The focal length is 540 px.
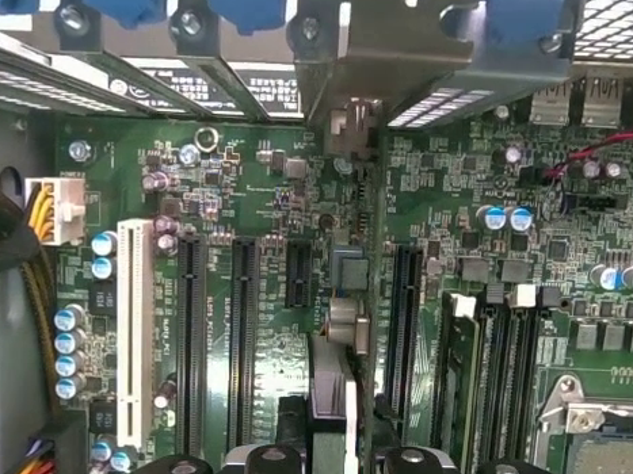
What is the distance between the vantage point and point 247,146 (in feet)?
0.658

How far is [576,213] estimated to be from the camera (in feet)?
0.664

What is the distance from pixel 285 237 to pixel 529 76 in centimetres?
12.5

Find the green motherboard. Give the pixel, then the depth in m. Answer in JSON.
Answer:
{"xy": [270, 186], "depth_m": 0.202}

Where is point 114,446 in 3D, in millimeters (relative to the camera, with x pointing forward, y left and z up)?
(207, 80, -83)

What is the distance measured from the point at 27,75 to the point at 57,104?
5.7cm

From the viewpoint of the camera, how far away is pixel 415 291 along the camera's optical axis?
0.665 feet

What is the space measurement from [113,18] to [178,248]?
125mm

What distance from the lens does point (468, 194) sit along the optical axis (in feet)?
0.664

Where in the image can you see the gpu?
(334, 402)

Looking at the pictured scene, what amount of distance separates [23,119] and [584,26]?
7.13 inches

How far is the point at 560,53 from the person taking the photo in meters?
0.091

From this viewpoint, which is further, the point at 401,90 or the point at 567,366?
the point at 567,366

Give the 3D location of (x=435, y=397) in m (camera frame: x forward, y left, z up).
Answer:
(0.210, -0.047, -0.063)

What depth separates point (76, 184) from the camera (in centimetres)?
19.4

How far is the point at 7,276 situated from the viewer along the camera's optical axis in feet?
0.613

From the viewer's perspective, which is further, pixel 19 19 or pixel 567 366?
pixel 567 366

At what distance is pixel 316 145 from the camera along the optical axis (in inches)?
7.90

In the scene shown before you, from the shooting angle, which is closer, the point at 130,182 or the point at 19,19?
the point at 19,19
